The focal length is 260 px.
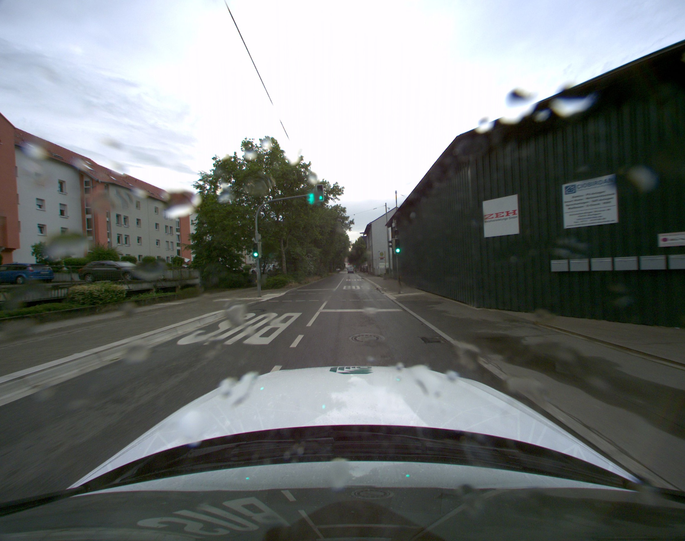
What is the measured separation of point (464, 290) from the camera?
979cm

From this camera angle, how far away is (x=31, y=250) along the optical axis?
26.0 meters

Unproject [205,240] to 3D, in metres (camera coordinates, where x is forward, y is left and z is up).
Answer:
(30.14, 16.64, 3.29)

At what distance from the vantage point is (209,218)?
80.0 ft

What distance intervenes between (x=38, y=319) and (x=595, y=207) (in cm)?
1829

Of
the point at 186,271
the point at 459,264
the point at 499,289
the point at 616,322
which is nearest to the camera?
the point at 616,322

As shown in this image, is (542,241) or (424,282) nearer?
(542,241)

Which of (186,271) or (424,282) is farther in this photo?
(186,271)

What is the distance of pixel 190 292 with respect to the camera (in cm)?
1854

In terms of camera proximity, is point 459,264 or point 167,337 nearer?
point 167,337

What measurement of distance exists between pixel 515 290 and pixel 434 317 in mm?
2724

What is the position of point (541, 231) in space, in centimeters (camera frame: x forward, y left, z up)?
(754, -571, 111)

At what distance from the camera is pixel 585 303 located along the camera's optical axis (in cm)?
689

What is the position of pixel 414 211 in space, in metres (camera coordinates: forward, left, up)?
(16.70, -4.36, 3.71)

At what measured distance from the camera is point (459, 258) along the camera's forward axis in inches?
402

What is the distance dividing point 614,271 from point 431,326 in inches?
188

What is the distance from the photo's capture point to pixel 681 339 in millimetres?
5066

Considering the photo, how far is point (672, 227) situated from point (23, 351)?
14050 mm

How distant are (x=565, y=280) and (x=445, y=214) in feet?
17.3

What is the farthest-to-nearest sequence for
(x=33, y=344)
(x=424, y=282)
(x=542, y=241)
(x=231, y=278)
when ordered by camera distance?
(x=231, y=278), (x=424, y=282), (x=542, y=241), (x=33, y=344)

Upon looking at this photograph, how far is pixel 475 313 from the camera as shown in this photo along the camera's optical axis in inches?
315

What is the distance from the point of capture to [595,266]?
6622 mm

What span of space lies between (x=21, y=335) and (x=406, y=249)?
61.3ft
